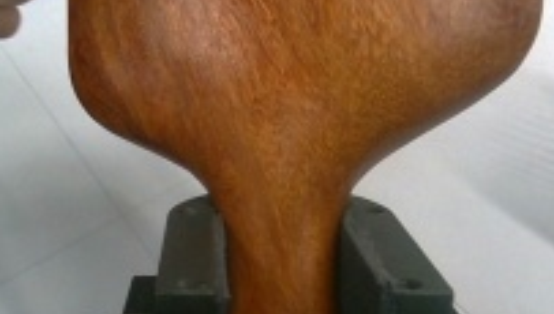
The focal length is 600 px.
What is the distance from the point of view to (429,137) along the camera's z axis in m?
0.326

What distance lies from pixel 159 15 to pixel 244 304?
43 millimetres

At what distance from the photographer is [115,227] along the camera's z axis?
0.296 m

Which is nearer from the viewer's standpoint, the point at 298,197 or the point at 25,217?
the point at 298,197

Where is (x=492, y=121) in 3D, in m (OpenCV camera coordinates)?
(0.114, -0.018, 0.331)

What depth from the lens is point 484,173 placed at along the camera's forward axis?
1.001ft

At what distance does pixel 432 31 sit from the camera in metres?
0.089

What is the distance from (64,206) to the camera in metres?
0.310

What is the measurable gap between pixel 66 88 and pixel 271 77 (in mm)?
327

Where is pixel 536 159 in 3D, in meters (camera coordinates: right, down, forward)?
(0.128, 0.002, 0.309)

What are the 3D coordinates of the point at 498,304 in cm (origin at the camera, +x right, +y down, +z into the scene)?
(9.1, 6.2, 25.2)

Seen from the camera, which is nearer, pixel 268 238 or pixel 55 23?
pixel 268 238

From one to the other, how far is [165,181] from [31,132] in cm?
10.1

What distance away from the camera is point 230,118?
0.085m

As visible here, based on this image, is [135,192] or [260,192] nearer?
[260,192]

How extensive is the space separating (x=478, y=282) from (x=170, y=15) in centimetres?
21.4

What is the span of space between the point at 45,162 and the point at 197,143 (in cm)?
27.7

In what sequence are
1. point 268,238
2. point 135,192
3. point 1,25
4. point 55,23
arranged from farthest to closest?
point 55,23 → point 135,192 → point 1,25 → point 268,238

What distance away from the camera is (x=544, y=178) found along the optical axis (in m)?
0.300

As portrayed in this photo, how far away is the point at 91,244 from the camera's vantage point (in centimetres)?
28.9

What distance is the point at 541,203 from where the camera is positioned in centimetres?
28.9

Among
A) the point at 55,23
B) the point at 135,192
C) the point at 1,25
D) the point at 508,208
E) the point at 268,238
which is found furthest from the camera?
the point at 55,23
